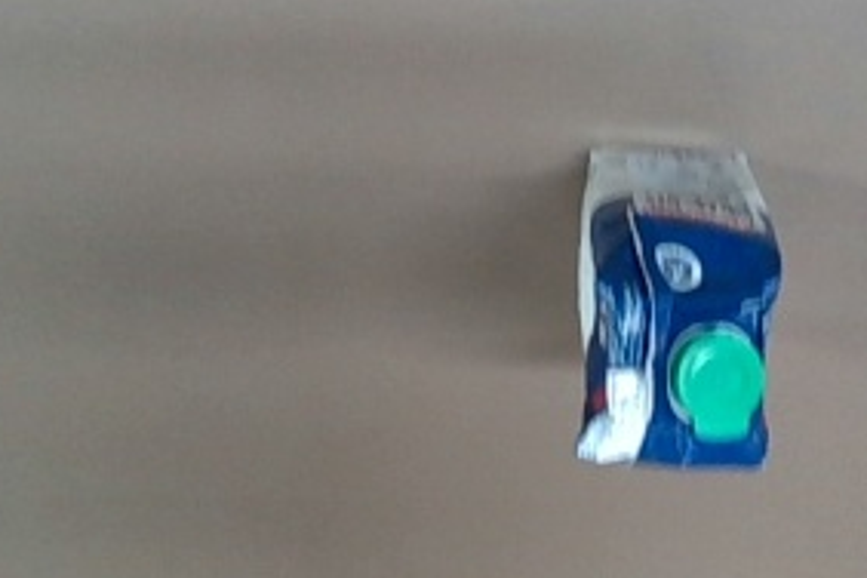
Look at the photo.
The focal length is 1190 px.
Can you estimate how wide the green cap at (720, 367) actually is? 32 mm
